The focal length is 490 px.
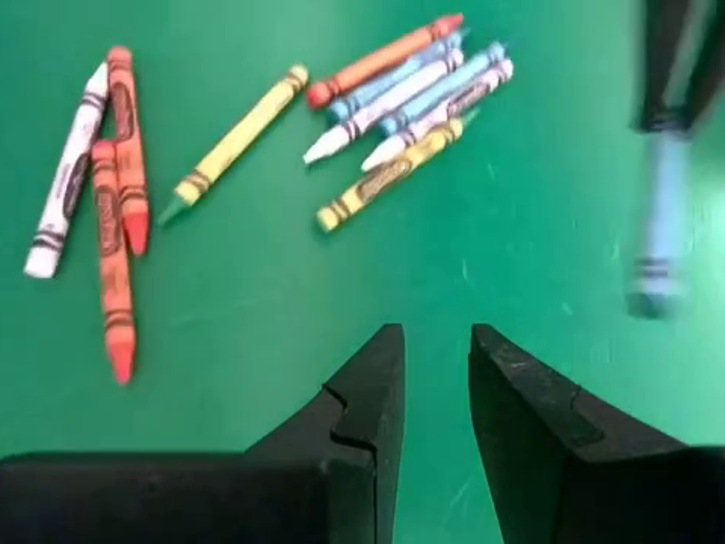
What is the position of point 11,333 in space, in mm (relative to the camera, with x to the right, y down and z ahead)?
(-115, 20, 168)

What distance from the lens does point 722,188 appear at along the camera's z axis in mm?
217

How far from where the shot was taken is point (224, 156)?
192mm

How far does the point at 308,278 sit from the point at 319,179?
0.142ft

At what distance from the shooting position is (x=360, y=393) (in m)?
0.07

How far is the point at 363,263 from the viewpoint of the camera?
0.618 feet

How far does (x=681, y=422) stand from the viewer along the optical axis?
0.576 ft

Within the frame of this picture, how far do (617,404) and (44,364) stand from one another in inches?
7.87

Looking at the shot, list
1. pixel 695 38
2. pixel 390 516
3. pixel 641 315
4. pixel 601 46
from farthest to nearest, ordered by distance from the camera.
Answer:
pixel 601 46
pixel 641 315
pixel 695 38
pixel 390 516

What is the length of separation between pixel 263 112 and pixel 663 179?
0.15 meters

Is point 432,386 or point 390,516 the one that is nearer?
point 390,516

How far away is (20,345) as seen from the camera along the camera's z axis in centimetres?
16.7

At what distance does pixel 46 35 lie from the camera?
0.698 ft

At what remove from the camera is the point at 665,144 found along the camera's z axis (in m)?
0.14

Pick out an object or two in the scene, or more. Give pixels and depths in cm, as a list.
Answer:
- yellow crayon (236, 139): 19.5 cm
- white crayon (67, 173): 18.3 cm

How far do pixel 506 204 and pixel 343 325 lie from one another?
0.285 ft

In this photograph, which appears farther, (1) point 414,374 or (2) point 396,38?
(2) point 396,38

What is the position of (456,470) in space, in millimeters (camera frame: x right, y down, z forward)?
(32, 67, 164)
